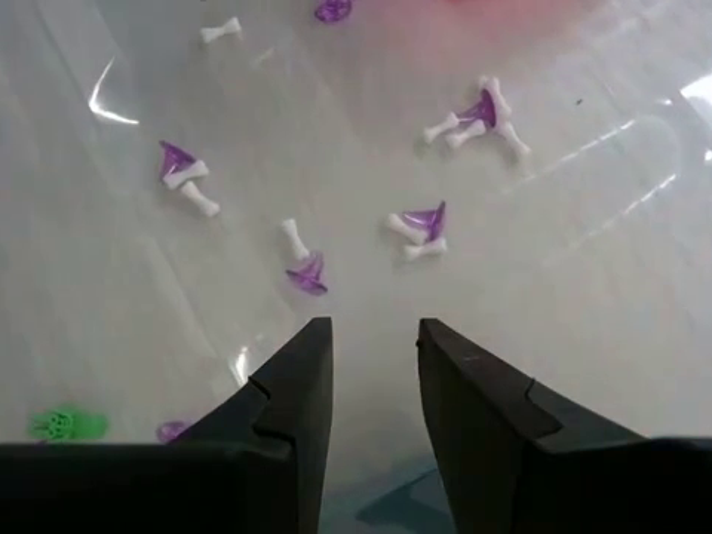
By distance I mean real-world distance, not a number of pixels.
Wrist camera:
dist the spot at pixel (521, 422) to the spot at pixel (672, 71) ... 13 in
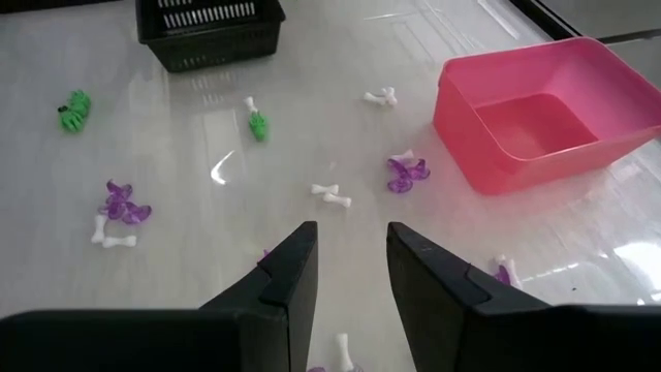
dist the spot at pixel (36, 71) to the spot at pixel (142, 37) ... 6 in
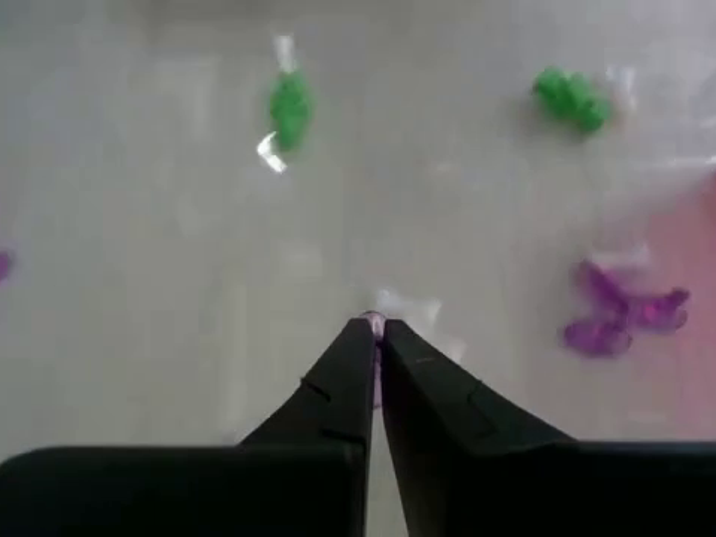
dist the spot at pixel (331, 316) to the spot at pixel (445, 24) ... 6 in
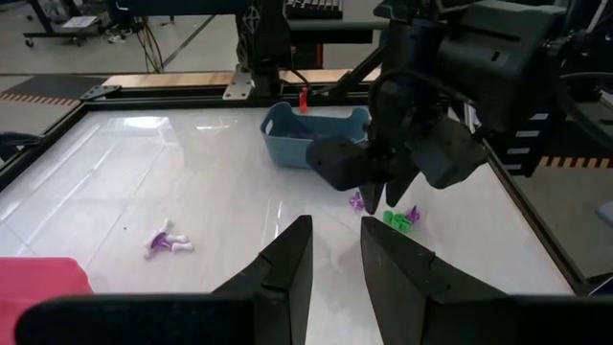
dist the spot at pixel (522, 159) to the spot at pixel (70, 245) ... 32 in
